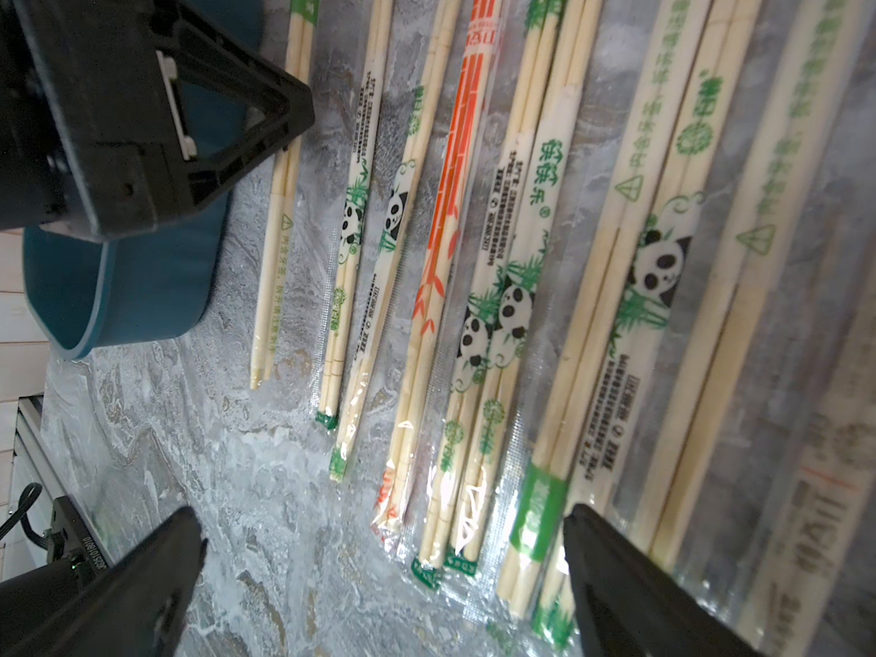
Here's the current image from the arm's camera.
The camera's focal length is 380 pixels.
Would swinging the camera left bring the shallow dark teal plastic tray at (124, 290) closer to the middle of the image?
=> Yes.
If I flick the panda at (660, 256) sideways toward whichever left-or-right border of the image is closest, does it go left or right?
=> Right.
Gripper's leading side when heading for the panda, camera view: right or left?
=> Right.
